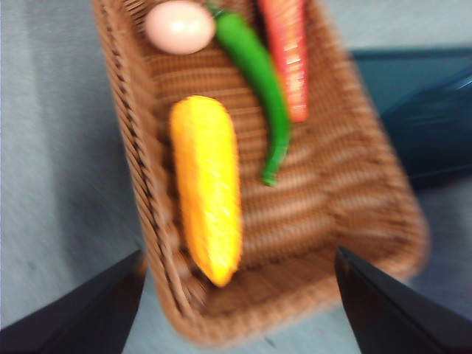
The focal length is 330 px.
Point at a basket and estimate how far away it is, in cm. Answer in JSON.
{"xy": [341, 192], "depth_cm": 28.7}
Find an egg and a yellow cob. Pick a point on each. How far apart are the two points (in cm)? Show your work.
Egg: at (179, 26), depth ≈ 28.0 cm
Yellow cob: at (202, 132), depth ≈ 24.2 cm
Gap across the image ≈ 9.6 cm
Depth gap = 28.0 - 24.2 = 3.8 cm
Straight-line distance = √(gap across the image² + depth gap²) = √(9.6² + 3.8²) = 10.3 cm
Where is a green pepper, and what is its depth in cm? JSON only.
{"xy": [237, 37], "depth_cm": 29.7}
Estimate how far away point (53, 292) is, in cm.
23.8
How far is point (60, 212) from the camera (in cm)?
25.5
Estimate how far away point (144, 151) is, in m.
0.225
